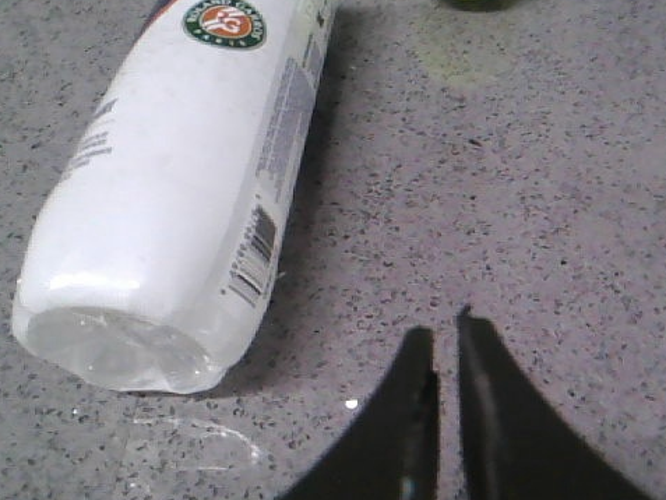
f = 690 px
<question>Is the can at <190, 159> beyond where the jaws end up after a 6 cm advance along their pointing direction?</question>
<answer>Yes</answer>
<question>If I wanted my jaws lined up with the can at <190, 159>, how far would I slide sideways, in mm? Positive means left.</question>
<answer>+81</answer>
